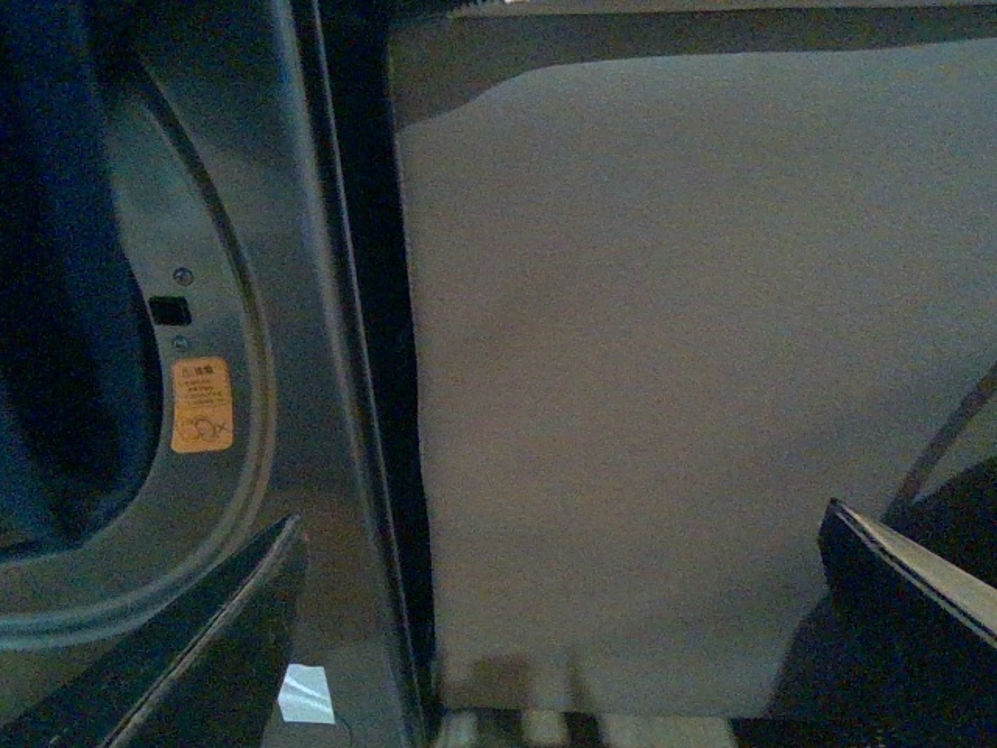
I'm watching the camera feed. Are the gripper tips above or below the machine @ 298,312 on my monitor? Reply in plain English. In the camera image, the gripper tips are below the machine @ 298,312.
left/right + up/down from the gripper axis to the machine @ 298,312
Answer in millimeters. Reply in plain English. Move 98 mm to the left and 42 mm down.
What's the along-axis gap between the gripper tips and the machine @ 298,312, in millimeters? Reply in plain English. 178 mm forward.
